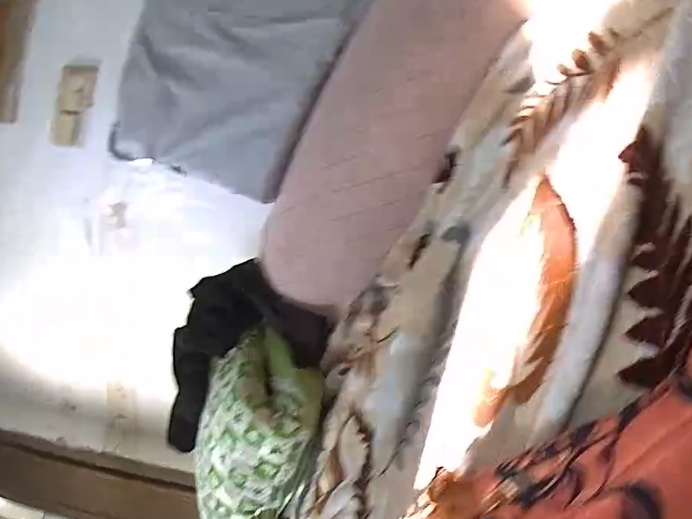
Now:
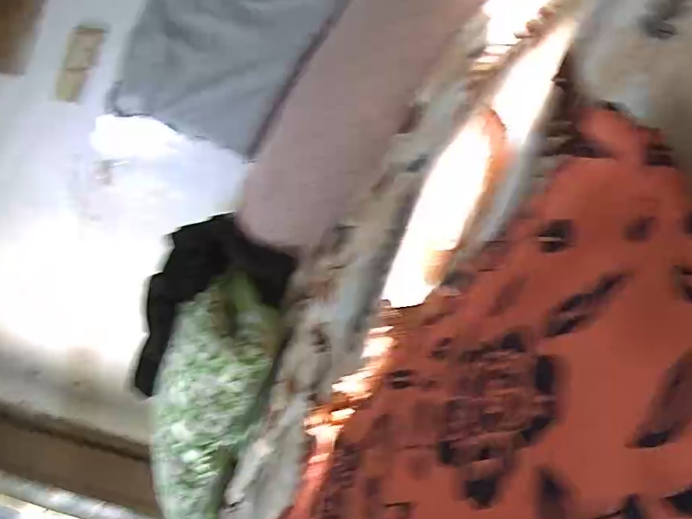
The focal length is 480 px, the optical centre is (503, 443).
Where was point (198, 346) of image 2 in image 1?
[233, 415]
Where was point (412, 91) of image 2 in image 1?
[445, 133]
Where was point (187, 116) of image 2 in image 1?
[192, 161]
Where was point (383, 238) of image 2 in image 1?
[425, 329]
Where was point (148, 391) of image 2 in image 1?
[188, 448]
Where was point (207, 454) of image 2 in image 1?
[252, 518]
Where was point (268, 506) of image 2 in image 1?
out of view
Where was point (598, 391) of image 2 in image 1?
out of view
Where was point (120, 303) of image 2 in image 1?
[151, 341]
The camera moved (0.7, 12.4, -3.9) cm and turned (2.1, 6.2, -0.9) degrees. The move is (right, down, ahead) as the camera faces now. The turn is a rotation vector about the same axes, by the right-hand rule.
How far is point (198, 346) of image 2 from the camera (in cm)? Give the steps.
Match in image 1: (233, 415)
Lens distortion: too large to triangulate
Estimated depth ~ 61.1 cm
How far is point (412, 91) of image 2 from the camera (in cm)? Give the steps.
Match in image 1: (445, 133)
Lens distortion: too large to triangulate
Estimated depth ~ 46.7 cm
